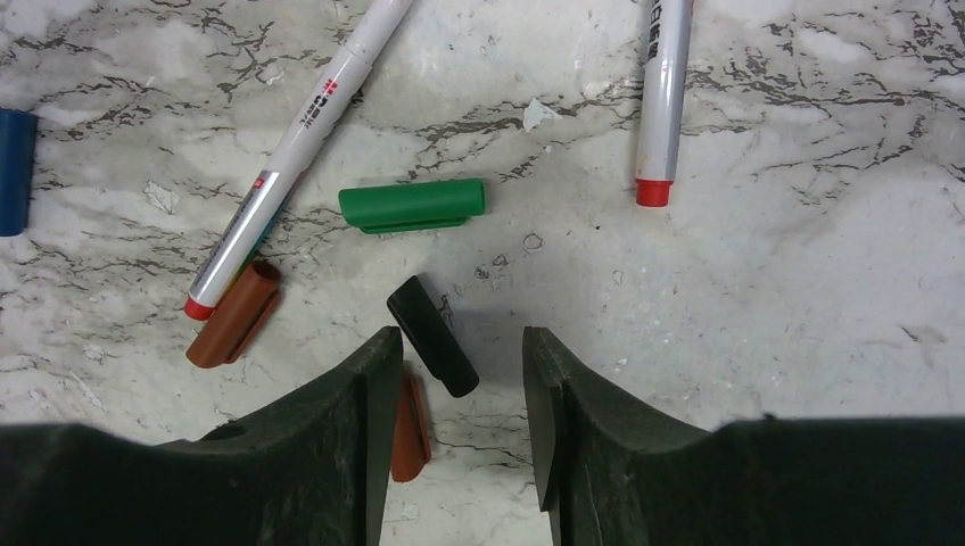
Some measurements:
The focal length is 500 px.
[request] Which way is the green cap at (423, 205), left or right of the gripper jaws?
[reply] Looks like left.
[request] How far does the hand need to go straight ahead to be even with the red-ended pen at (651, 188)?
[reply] 0.9 in along the approach axis.
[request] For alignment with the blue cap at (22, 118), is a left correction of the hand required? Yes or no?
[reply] yes
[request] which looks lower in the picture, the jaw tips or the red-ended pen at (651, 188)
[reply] In the picture, the jaw tips appear lower than the red-ended pen at (651, 188).
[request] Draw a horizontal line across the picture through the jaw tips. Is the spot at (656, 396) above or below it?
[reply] The spot at (656, 396) appears below the jaw tips in the picture.
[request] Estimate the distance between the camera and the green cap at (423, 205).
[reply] 5.6 in.
